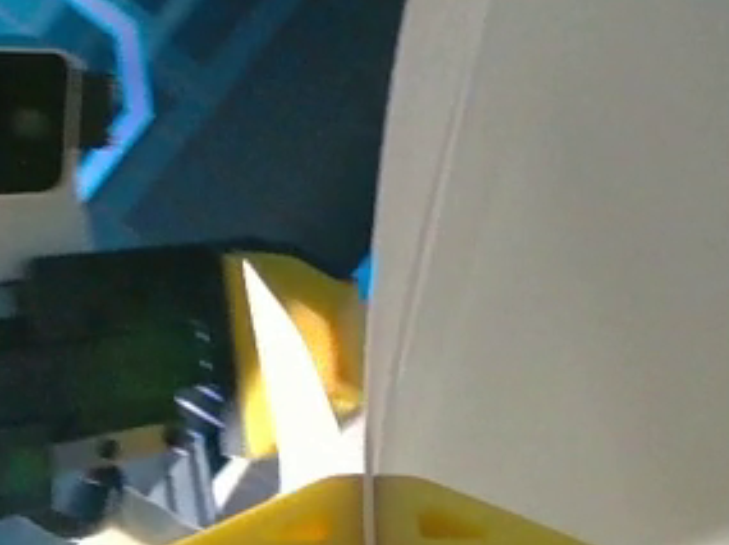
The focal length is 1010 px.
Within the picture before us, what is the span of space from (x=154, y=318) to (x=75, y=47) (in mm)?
467

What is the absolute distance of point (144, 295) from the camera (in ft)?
0.95

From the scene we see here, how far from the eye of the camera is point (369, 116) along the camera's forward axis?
30.66 inches

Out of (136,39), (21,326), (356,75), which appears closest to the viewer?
(21,326)

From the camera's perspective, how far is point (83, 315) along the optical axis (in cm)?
28.0

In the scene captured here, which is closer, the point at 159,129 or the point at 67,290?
the point at 67,290

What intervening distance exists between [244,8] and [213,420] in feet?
1.57

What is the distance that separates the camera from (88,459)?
0.29 m

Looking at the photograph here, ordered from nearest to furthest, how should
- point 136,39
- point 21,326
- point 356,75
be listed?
point 21,326 < point 136,39 < point 356,75

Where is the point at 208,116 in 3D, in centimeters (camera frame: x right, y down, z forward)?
(-11.7, -11.8, 74.6)

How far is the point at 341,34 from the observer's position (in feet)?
2.45

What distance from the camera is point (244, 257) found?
0.934 ft

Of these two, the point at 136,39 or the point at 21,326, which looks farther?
the point at 136,39

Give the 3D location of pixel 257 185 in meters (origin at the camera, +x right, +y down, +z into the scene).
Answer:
(-0.084, -0.069, 0.779)

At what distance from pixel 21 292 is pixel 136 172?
0.49m

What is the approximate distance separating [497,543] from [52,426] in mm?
221

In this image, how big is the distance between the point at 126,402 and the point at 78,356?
0.79 inches

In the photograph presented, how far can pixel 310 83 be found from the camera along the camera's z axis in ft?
2.48

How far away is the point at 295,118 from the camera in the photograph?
76.5 centimetres

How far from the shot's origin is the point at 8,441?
0.27 meters

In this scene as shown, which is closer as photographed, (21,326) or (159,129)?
(21,326)

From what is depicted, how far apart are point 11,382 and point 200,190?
50.8cm

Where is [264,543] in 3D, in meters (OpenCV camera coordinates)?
(-0.008, 0.021, 0.080)
